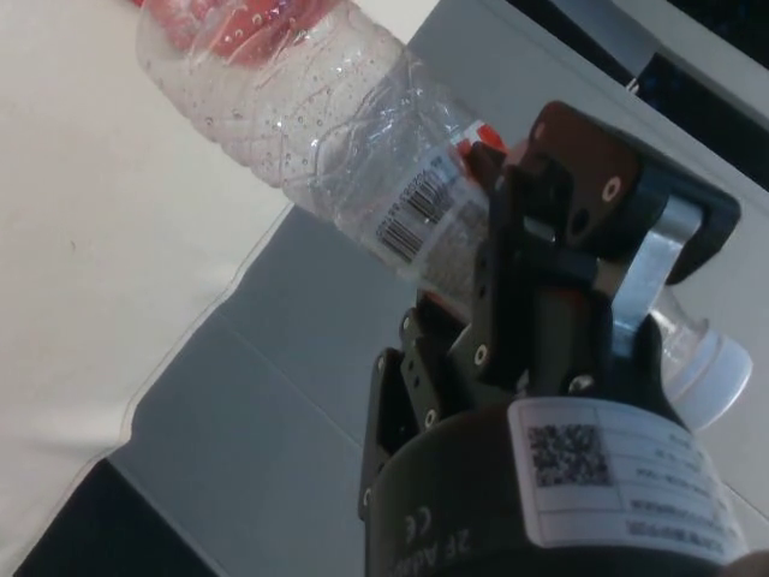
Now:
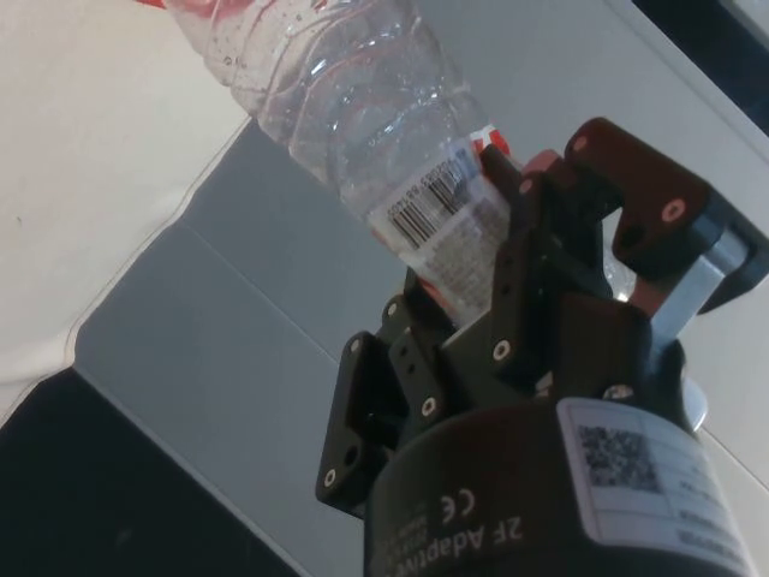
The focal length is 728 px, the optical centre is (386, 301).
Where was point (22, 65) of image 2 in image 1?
[72, 73]
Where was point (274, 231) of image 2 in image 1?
[339, 352]
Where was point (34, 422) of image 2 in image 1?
[104, 546]
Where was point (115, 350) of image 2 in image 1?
[188, 478]
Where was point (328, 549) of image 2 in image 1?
out of view
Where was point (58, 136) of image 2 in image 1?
[108, 160]
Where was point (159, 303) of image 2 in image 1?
[230, 428]
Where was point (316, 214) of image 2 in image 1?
[379, 333]
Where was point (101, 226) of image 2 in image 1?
[155, 281]
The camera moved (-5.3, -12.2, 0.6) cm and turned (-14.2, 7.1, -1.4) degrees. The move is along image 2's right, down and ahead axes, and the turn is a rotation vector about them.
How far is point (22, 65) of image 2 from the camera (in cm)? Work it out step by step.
Same point in image 1: (72, 73)
Lens distortion: small
Corrected for the turn = (72, 73) rotated by (14.2, -7.1, 1.4) degrees = (-82, -184)
Parallax in y = -184 − 65 = -249 px
Pixels from centre = -184 − 301 = -485 px
Depth = (focal length × move down − pixels from centre × move ahead) / parallax = (728 × (-12.2) − (-485) × 0.6) / (-249) = (-8881.6 − (-291)) / (-249) = -8590.6 / (-249) = 34.5 cm
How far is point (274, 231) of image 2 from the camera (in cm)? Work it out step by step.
Same point in image 1: (339, 352)
Lens distortion: small
Corrected for the turn = (339, 352) rotated by (14.2, -7.1, 1.4) degrees = (246, 167)
Parallax in y = 167 − 231 = -64 px
Pixels from centre = 167 − 301 = -134 px
Depth = (focal length × move down − pixels from centre × move ahead) / parallax = (728 × (-12.2) − (-134) × 0.6) / (-64) = (-8881.6 − (-80.4)) / (-64) = -8801.2 / (-64) = 137.5 cm
